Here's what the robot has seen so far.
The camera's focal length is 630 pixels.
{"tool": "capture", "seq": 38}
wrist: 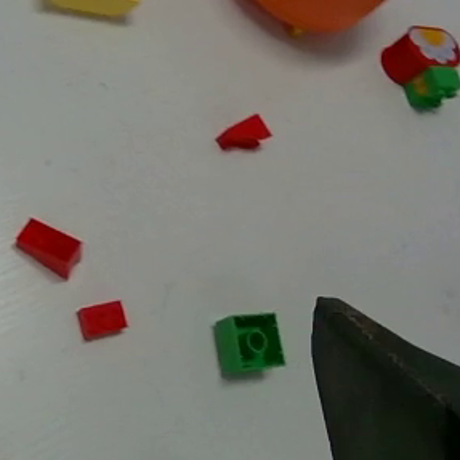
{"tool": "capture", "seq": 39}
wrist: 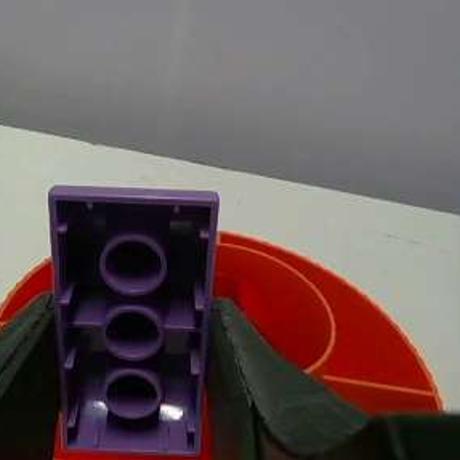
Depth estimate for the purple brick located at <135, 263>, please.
The depth is 12.7 centimetres.
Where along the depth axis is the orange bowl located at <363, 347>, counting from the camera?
The camera is 24.3 centimetres from the orange bowl located at <363, 347>.
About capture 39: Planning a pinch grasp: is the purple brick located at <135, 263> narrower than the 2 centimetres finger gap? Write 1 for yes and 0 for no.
0
